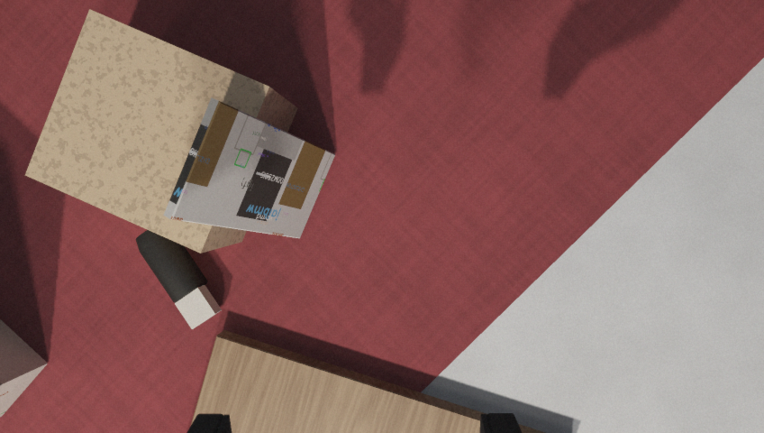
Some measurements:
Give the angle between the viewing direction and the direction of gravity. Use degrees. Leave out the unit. 4
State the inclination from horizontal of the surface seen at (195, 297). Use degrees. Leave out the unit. 1
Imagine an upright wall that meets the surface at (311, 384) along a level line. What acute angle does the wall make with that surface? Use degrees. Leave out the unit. 90
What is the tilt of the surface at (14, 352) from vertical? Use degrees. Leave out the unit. 0
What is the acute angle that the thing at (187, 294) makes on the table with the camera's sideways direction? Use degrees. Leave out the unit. 56
